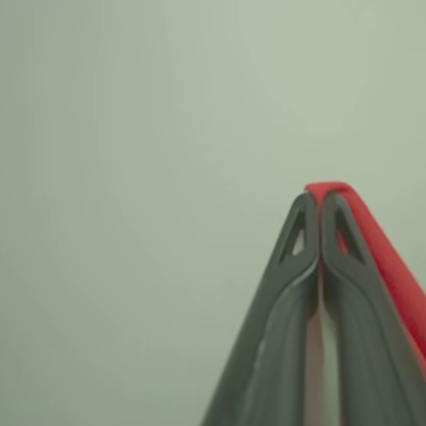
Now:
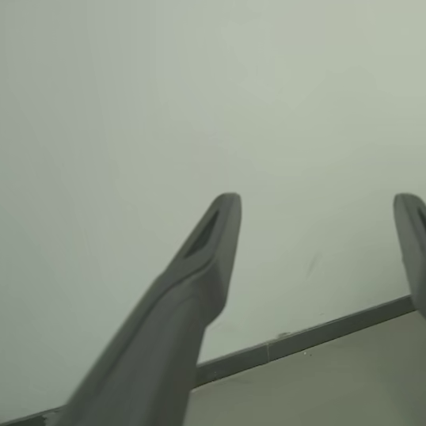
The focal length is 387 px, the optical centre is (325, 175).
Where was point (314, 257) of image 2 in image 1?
out of view
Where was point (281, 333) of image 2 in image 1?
out of view
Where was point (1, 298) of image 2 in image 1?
out of view
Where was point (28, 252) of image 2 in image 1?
out of view
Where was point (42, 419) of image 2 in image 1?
out of view
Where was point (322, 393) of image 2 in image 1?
out of view
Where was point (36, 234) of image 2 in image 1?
out of view
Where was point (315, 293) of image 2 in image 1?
out of view
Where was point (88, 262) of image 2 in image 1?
out of view
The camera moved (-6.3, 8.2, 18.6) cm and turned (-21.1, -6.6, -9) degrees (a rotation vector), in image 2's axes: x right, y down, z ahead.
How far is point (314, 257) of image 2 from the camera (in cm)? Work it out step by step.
In image 1: out of view, so can't triangulate
Estimated depth ≈ 75.2 cm
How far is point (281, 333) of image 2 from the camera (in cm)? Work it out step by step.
In image 1: out of view, so can't triangulate
Estimated depth ≈ 77.4 cm
